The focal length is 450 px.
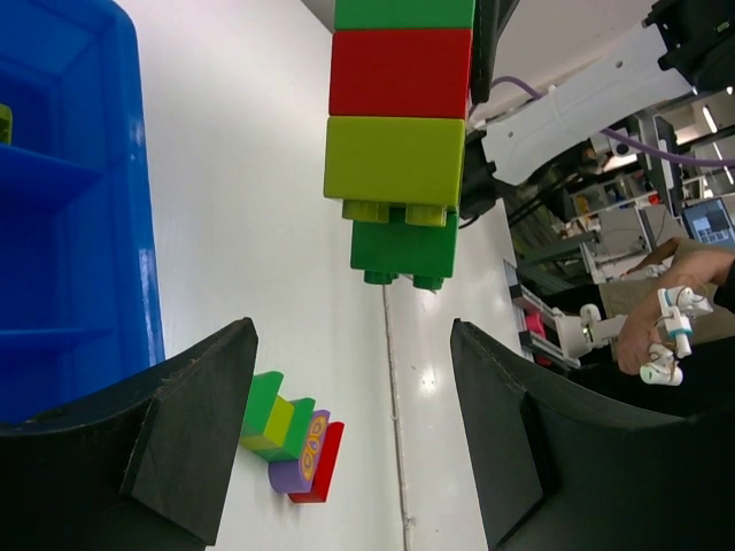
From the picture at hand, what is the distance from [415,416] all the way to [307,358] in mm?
181

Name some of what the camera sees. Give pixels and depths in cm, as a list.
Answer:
- tray wall (69, 207): 24.6 cm

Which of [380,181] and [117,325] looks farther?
[117,325]

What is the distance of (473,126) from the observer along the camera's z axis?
2.888 feet

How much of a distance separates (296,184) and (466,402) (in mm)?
381

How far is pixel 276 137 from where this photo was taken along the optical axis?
461mm

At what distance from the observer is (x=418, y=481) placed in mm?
488

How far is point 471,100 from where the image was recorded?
13.2 cm

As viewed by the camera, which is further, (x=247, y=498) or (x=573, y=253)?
(x=573, y=253)

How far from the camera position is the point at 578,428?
0.200ft

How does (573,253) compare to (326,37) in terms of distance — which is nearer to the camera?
(326,37)

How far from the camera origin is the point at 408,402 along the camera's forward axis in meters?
0.518

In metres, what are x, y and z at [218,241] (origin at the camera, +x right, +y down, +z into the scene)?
(-0.122, -0.027, 0.359)

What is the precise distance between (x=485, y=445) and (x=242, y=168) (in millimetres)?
359

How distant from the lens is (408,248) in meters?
0.130

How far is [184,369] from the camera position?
0.331ft

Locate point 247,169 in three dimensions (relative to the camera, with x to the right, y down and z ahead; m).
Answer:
(-0.114, -0.098, 0.412)

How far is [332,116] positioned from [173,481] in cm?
8.6
